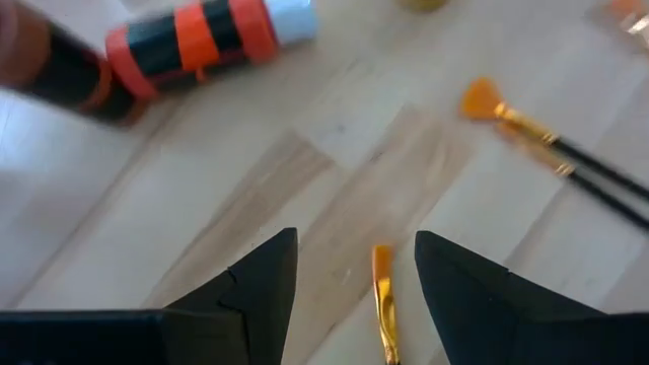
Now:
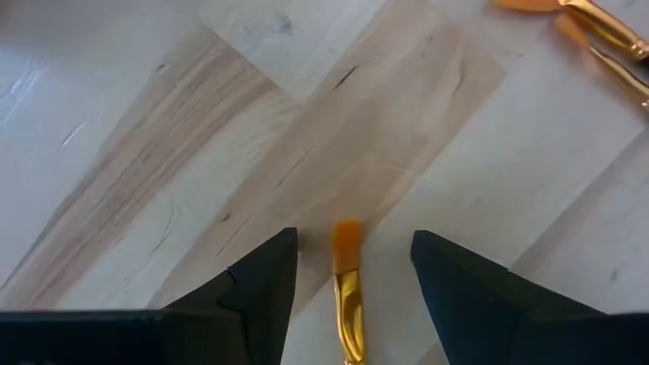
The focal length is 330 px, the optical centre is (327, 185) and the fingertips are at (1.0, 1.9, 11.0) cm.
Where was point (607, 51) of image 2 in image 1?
[530, 140]
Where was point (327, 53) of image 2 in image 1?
[364, 143]
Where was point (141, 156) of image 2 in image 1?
[251, 204]
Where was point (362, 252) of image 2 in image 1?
[393, 267]
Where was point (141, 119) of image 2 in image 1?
[251, 183]
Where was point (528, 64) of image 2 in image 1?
[486, 148]
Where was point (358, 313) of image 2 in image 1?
[392, 311]
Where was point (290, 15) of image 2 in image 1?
[343, 123]
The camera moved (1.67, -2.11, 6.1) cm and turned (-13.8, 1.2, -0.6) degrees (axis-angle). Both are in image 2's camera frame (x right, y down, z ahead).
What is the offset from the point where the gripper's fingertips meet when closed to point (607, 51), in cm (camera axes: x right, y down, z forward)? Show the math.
In image 1: (530, 140)
Lens distortion: small
Without the rotation = (530, 140) rotated by (13.8, -1.2, 0.6) degrees = (534, 58)
Parallax in x = 534 - 607 = -73 px
Pixels from centre = 534 - 327 = 207 px
Depth = (focal length * move right - pixels from centre * move ahead) / parallax = (330 * 1.67 - 207 * 6.1) / (-73) = (551.1 - 1262.7) / (-73) = -711.6 / (-73) = 9.7 cm
Right of the camera ≈ 8.4 cm
Down from the camera ≈ -4.0 cm
Offset = (right, down, depth) - fingertips = (8.4, -4.0, 9.7) - (1.0, 1.9, 11.0) = (7.4, -5.9, -1.3) cm
Would closing now pinch that exact spot? no
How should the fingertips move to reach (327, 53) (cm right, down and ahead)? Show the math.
In image 1: (364, 143)
Lens distortion: small
Without the rotation = (364, 143) rotated by (13.8, -1.2, 0.6) degrees = (360, 59)
Parallax in x = 360 - 327 = 33 px
Pixels from centre = 360 - 327 = 33 px
Depth = (focal length * move right - pixels from centre * move ahead) / parallax = (330 * 1.67 - 33 * 6.1) / 33 = (551.1 - 201.3) / 33 = 349.8 / 33 = 10.6 cm
Right of the camera = (x - centre x) * depth / focal length = (327 - 327) * 10.6 / 330 = 0.0 cm
Down from the camera = (y - centre y) * depth / focal length = (53 - 185) * 10.6 / 330 = -4.2 cm
Offset = (right, down, depth) - fingertips = (0.0, -4.2, 10.6) - (1.0, 1.9, 11.0) = (-1.0, -6.1, -0.4) cm
Would closing now pinch that exact spot? no
